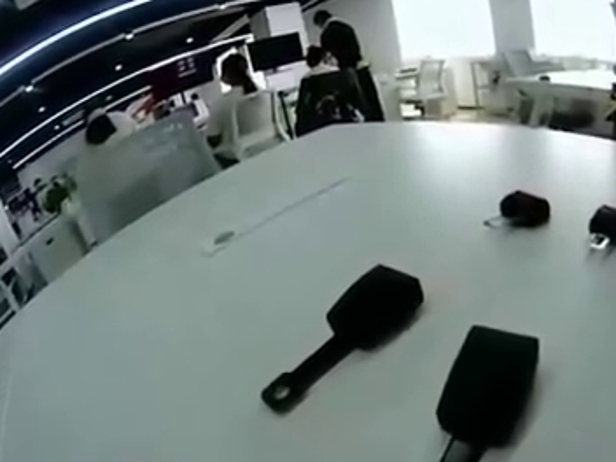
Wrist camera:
Hey, which is nearer the camera, the surface at (x=522, y=0) or the surface at (x=545, y=95)? Tell me briefly. The surface at (x=545, y=95), it seems.
Find which of the surface at (x=429, y=357) and the surface at (x=461, y=196) lies farther from the camera. Tell me briefly. The surface at (x=461, y=196), by depth.
I'm trying to figure out how much farther back the surface at (x=177, y=32) is than the surface at (x=314, y=282). Any idea? Tell me briefly. That's about 197.6 in.
depth from camera for the surface at (x=594, y=394)
Tell me briefly. The camera is 6.5 in from the surface at (x=594, y=394).
